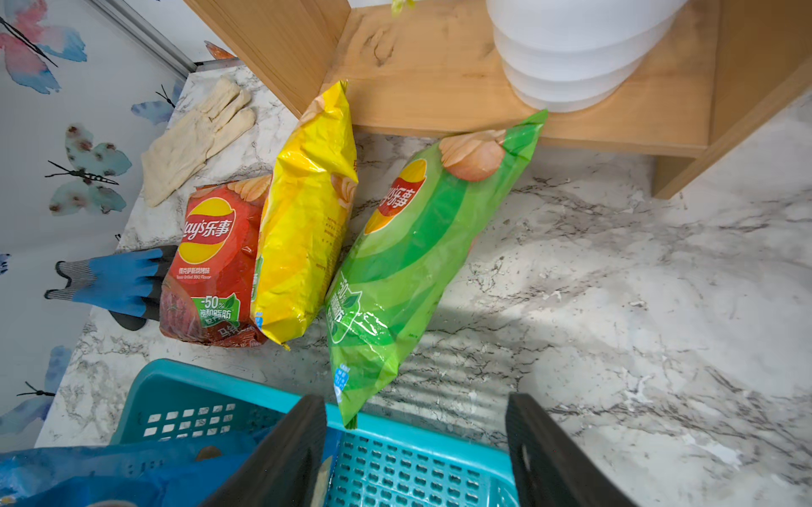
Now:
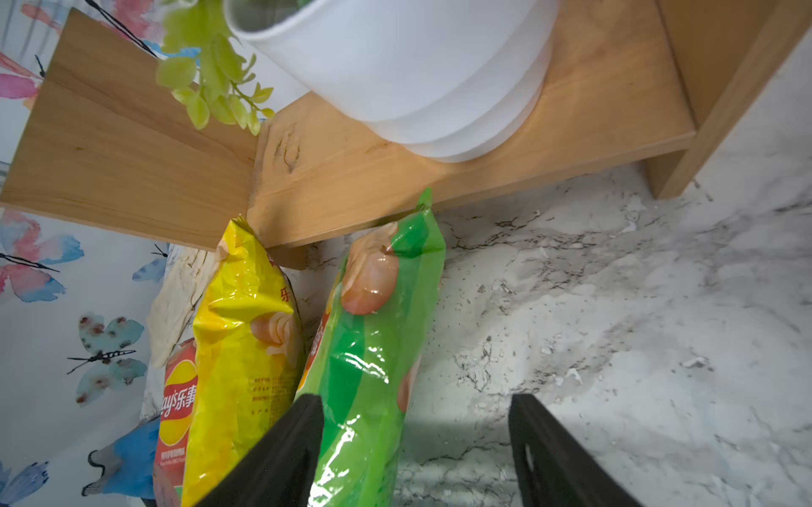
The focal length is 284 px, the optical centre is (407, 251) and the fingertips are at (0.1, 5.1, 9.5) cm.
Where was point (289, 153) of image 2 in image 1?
[380, 48]
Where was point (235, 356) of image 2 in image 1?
[316, 193]
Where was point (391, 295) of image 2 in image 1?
[491, 176]
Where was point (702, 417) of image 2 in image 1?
[629, 335]
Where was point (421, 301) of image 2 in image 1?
[505, 188]
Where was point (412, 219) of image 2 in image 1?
[524, 129]
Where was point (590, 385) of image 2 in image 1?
[565, 304]
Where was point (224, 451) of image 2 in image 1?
[300, 257]
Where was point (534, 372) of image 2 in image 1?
[529, 287]
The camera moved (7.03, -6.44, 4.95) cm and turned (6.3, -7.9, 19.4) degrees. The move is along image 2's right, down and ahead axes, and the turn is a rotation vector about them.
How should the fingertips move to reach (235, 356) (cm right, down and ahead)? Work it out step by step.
In image 1: (316, 193)
Lens distortion: small
With the camera's turn undone = (316, 193) rotated by (-6.3, 7.9, -19.4) degrees = (350, 251)
Shift in x = 350 − 235 = 115 px
Pixels from centre = 350 − 407 = -57 px
Depth = (focal length × move right − pixels from centre × move ahead) / shift = (284 × 7.03 − (-57) × 4.95) / 115 = (1996.52 − (-282.15)) / 115 = 2278.67 / 115 = 19.8 cm
Right of the camera ≈ -12.0 cm
Down from the camera ≈ 6.8 cm
Offset = (right, down, depth) − fingertips = (-12.0, 6.8, 19.8) − (0.1, 5.1, 9.5) = (-12.1, 1.7, 10.3) cm
Between the fingers? no
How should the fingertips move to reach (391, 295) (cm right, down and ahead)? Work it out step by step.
In image 1: (491, 176)
Lens distortion: small
With the camera's turn undone = (491, 176) rotated by (-6.3, 7.9, -19.4) degrees = (506, 175)
Shift in y = 175 − 295 = -120 px
Pixels from centre = 175 − 251 = -76 px
Depth = (focal length × move down − pixels from centre × move ahead) / shift = (284 × (-6.44) − (-76) × 4.95) / (-120) = (-1828.96 − (-376.2)) / (-120) = -1452.76 / (-120) = 12.1 cm
Right of the camera = (x − centre x) × depth / focal length = (391 − 407) × 12.1 / 284 = -0.7 cm
Down from the camera = (y − centre y) × depth / focal length = (295 − 251) × 12.1 / 284 = 1.9 cm
Offset = (right, down, depth) − fingertips = (-0.7, 1.9, 12.1) − (0.1, 5.1, 9.5) = (-0.8, -3.2, 2.6) cm
Between the fingers? no
